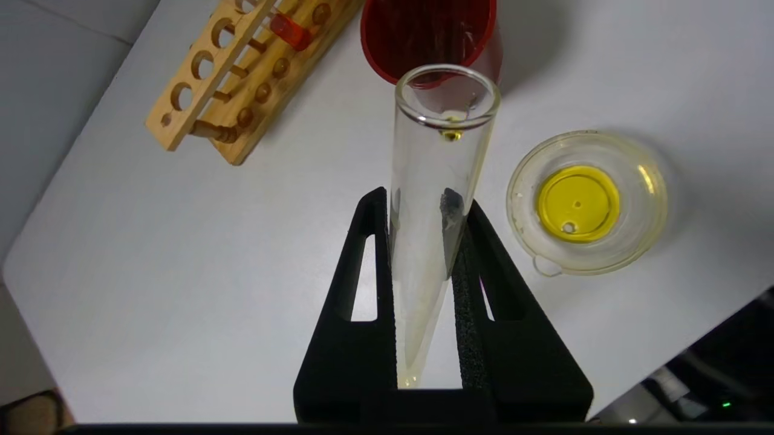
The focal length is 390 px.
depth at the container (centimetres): 25.4
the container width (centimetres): 10.2
